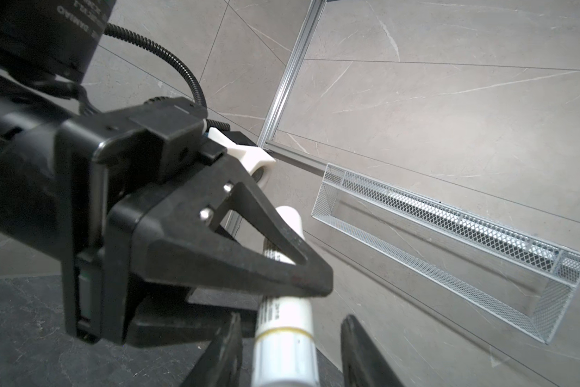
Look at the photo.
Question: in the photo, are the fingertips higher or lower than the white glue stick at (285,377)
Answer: Higher

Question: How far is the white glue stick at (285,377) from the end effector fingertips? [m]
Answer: Roughly 0.017m

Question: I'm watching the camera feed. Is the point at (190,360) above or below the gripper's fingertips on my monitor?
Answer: Below

